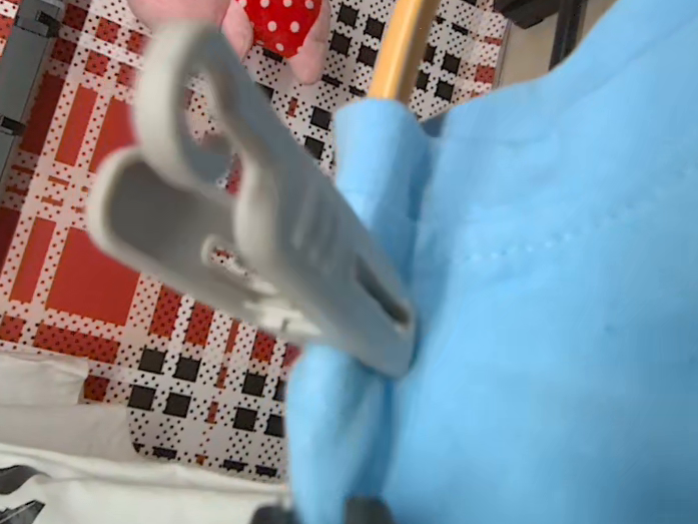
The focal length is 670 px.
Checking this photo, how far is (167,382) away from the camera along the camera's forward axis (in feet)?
2.09

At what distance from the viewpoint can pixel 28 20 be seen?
515mm

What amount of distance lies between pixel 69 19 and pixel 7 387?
29.3 centimetres

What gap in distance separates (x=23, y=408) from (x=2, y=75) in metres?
0.24

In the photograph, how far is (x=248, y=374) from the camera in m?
0.67

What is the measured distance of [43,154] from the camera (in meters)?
0.57

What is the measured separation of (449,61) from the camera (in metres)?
0.75

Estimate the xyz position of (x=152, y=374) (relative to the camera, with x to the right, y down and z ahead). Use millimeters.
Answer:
(-181, 92, 629)

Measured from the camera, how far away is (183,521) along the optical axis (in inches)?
16.02

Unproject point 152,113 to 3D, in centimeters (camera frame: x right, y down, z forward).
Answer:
(-1.9, -1.3, 6.2)

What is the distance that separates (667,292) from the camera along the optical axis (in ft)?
0.33

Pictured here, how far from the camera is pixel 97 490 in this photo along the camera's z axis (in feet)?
1.32

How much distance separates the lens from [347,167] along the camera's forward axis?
0.10m

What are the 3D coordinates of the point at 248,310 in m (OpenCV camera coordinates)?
(-0.012, 0.005, 0.083)

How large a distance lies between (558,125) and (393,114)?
0.03 meters
